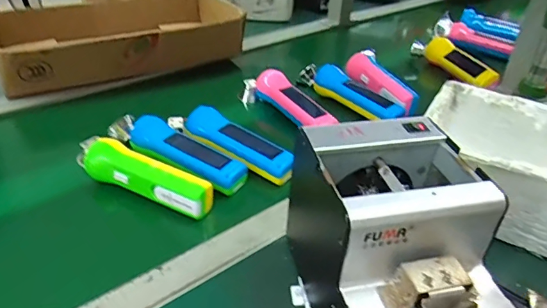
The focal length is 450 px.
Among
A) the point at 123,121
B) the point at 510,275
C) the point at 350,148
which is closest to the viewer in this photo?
the point at 350,148

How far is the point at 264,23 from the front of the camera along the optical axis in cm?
102.1

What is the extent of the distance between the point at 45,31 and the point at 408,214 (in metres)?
0.790

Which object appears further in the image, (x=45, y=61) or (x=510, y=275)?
(x=45, y=61)

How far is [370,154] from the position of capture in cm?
37.6

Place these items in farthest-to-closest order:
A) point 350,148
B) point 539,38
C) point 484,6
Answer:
point 484,6
point 539,38
point 350,148

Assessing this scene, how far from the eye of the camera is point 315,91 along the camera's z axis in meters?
0.758

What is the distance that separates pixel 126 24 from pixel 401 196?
767 millimetres

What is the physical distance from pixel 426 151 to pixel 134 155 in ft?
1.042

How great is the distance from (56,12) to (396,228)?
787 mm

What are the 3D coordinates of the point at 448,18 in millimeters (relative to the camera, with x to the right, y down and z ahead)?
(376, -291, 960)

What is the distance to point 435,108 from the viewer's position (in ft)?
1.771

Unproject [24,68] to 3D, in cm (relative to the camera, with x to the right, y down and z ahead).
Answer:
(-36.4, -12.5, 65.2)

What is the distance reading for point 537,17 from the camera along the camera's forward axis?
0.665 m

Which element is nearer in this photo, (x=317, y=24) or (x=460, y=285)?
(x=460, y=285)

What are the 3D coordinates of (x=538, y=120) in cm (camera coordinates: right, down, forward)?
(32.2, -4.0, 54.1)

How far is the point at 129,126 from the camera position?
23.89 inches

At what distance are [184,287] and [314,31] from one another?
28.69 inches

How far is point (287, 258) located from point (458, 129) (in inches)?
12.62

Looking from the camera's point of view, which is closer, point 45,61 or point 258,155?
point 258,155

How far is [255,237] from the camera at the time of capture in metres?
0.475

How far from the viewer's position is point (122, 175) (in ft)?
1.680

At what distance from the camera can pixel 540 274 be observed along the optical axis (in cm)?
45.5
